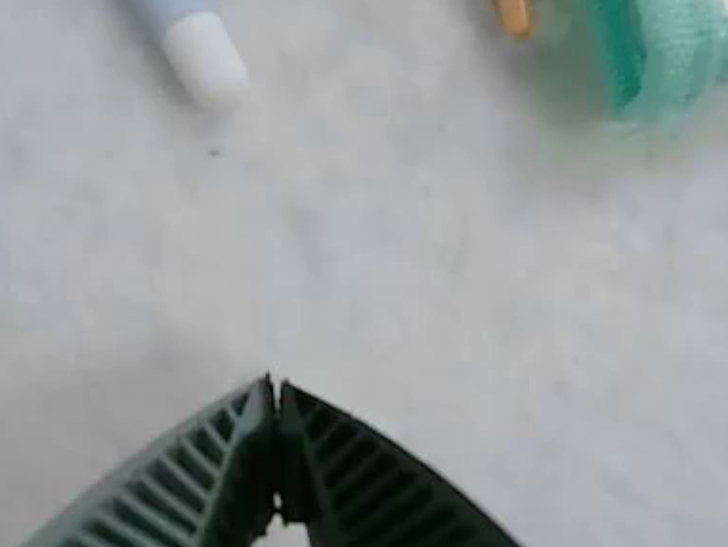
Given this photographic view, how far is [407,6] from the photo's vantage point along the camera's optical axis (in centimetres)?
18.5

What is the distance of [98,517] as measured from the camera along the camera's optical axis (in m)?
0.095

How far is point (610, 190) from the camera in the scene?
183 millimetres

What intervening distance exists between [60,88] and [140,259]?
1.60 inches

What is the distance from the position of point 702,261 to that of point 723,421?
3.3 centimetres

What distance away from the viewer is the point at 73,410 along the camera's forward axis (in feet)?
0.566

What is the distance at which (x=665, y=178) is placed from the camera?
0.184 metres

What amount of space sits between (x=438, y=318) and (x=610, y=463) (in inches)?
1.74

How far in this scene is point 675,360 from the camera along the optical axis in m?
0.179

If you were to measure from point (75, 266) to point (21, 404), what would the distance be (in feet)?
0.096

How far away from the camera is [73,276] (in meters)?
0.176

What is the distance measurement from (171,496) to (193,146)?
94mm

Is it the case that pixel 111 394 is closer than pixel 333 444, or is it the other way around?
pixel 333 444

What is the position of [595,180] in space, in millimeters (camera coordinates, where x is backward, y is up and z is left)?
(-183, 20, -49)

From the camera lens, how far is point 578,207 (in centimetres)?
18.2

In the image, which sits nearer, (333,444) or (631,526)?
(333,444)

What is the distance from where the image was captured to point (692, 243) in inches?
7.18

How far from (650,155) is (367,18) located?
67 mm

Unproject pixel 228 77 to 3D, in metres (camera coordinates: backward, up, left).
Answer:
(-0.173, 0.040, 0.028)

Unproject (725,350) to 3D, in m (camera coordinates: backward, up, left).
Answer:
(-0.179, -0.016, -0.073)
